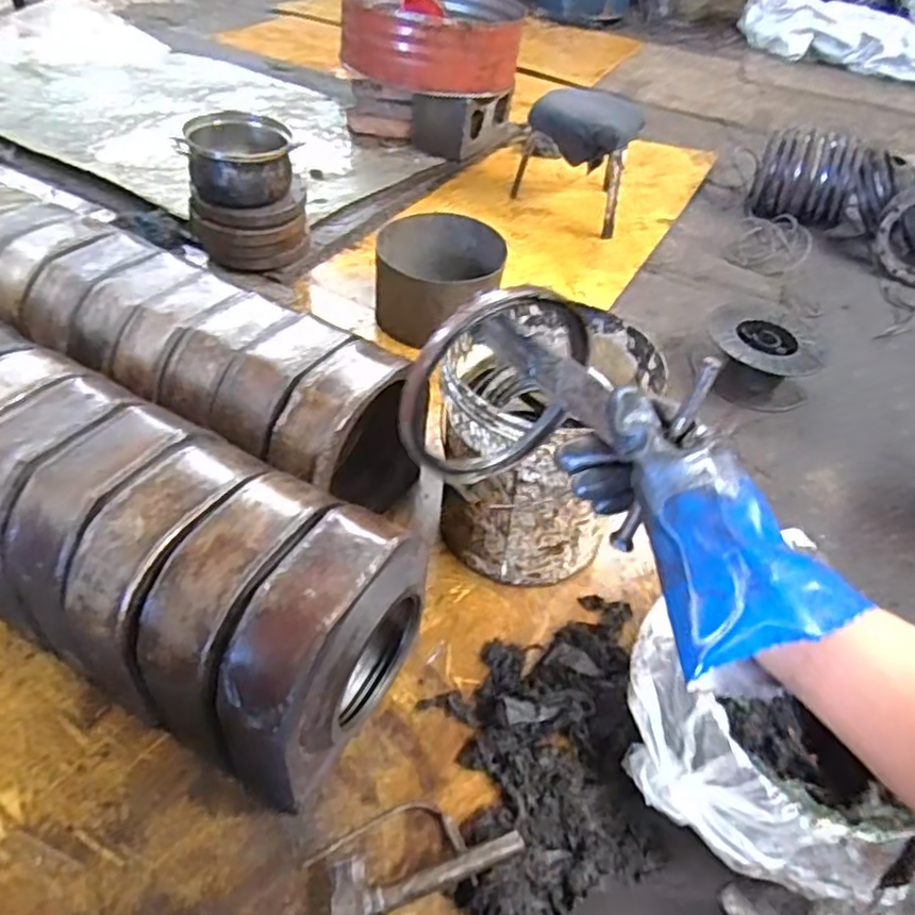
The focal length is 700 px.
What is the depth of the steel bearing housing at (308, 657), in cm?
82.7
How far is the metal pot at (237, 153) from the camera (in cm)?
157.8
